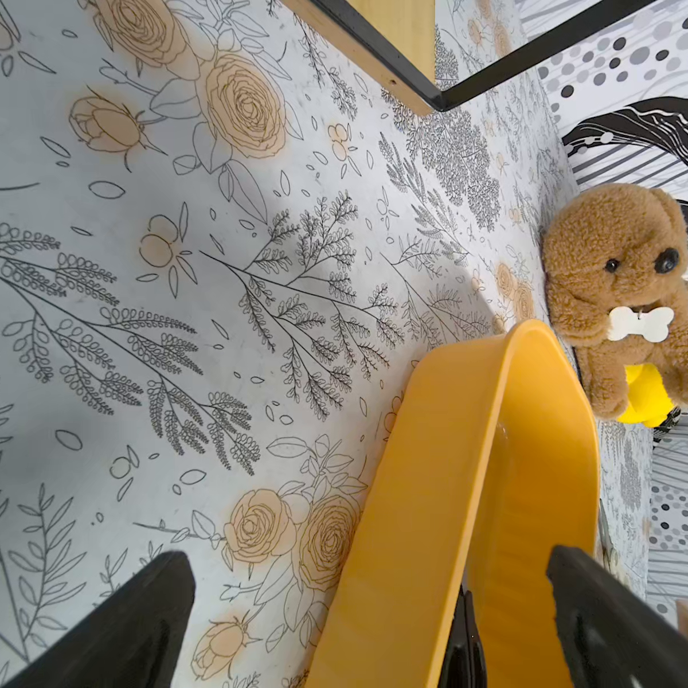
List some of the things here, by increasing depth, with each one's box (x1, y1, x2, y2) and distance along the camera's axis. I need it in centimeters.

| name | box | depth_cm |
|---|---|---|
| yellow object | [307, 320, 600, 688] | 15.0 |
| black object | [438, 587, 487, 688] | 18.2 |
| black object | [655, 248, 679, 274] | 32.2 |
| yellow object | [618, 363, 675, 428] | 50.8 |

